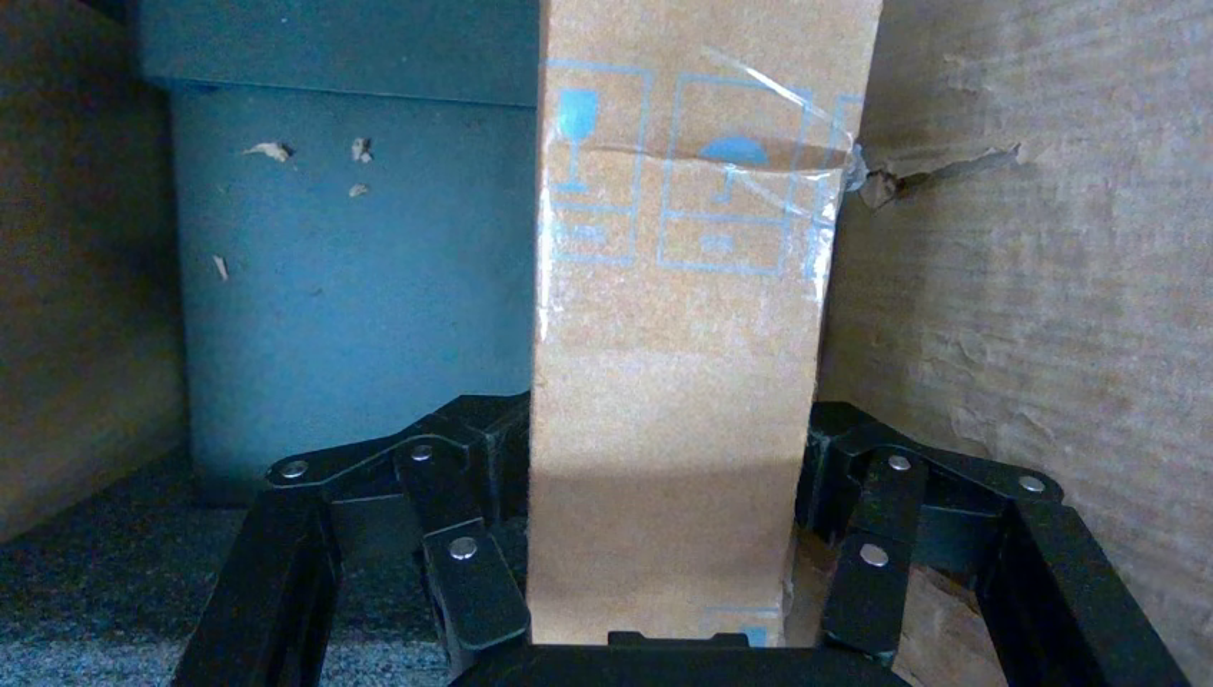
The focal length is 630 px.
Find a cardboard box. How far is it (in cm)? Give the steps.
Location: (701, 103)
Endpoints: (536, 316), (818, 324)
Size in the image = √((818 − 536)² + (324 − 316)²) = 282 px
Physical size ≈ 5.1 cm
Distance from the camera = focal length × physical size / size in the image = 630 × 5.1 / 282 = 11.4 cm
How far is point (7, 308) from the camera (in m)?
0.226
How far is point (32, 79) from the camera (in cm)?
22.8
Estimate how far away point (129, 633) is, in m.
0.191
